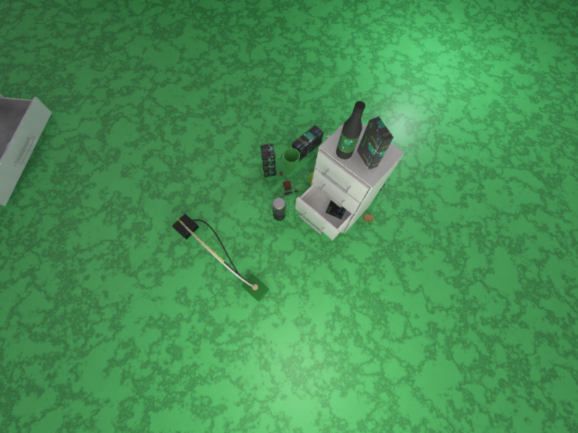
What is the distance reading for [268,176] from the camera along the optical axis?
1.546 m

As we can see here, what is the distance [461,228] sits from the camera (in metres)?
1.464

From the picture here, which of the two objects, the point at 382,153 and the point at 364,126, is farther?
the point at 364,126

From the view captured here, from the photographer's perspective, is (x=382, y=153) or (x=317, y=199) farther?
(x=317, y=199)

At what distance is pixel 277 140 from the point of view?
1.638 meters

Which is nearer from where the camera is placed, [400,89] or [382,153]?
[382,153]

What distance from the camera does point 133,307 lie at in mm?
1287

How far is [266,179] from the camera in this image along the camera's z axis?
1544 millimetres

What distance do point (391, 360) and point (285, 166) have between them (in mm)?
1025

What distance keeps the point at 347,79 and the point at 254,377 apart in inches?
67.09

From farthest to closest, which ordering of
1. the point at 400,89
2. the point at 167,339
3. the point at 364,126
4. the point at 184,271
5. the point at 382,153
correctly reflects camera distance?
1. the point at 400,89
2. the point at 184,271
3. the point at 167,339
4. the point at 364,126
5. the point at 382,153

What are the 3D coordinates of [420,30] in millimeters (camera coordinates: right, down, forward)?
(897, -1266, 2006)

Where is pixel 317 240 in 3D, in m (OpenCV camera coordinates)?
(0.138, 0.117, 1.423)

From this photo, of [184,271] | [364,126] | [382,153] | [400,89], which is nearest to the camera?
[382,153]

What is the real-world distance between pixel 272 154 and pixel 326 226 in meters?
0.440

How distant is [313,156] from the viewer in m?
1.604

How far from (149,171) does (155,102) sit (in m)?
0.463

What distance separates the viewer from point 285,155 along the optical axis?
1.520 m

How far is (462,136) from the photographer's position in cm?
167.9

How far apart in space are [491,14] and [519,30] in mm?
226

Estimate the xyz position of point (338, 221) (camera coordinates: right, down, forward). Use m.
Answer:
(0.223, 0.024, 1.326)

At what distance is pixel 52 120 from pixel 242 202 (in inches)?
47.16

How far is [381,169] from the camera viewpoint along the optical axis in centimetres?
102.6
